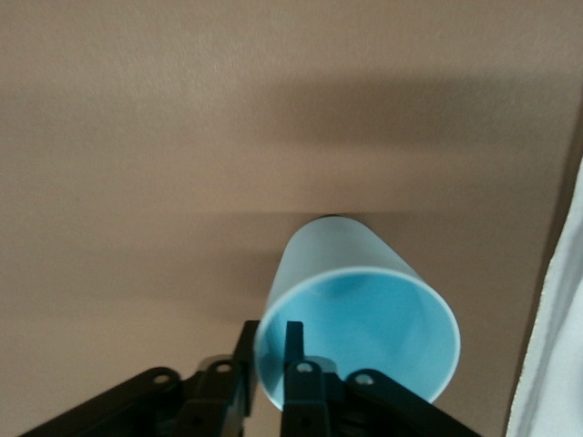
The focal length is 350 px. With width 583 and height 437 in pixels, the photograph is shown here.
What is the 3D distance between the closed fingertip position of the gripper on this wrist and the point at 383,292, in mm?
67

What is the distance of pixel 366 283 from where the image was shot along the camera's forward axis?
0.204 m

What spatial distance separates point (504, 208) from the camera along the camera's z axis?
192 millimetres

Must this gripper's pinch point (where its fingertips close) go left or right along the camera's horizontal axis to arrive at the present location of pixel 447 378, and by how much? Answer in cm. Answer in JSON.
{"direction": "right", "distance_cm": 6.6}

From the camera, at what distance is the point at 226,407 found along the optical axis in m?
0.094

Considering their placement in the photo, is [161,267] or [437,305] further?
[161,267]

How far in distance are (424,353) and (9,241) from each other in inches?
9.37

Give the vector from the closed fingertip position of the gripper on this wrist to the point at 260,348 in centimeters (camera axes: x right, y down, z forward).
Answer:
(-0.2, -1.4, -3.0)

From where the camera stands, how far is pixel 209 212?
0.199m

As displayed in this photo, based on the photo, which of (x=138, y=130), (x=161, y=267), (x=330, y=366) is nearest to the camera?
(x=330, y=366)

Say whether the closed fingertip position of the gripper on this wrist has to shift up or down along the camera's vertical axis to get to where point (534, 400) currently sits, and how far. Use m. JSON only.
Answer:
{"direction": "down", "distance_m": 0.056}

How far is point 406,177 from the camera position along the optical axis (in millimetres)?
188

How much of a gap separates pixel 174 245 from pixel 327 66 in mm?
130

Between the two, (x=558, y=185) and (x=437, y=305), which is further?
(x=558, y=185)

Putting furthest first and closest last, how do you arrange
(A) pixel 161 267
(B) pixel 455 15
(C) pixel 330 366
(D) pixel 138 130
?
(A) pixel 161 267 > (D) pixel 138 130 > (B) pixel 455 15 > (C) pixel 330 366

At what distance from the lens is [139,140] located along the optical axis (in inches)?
7.38

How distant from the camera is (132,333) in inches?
9.02

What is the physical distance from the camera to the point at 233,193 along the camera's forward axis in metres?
0.195

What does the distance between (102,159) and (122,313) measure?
0.098 m

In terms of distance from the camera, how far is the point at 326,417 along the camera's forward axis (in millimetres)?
88

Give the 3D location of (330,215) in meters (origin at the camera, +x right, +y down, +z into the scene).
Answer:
(0.020, -0.004, 0.197)

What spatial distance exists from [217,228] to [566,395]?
0.249 m

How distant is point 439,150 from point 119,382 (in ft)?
0.834

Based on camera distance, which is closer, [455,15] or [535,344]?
[455,15]

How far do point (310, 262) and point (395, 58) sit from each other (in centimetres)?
10.9

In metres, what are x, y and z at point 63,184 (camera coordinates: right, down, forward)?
(-0.130, -0.021, 0.197)

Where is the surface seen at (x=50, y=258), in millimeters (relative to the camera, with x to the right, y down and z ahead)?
(-149, 22, 213)
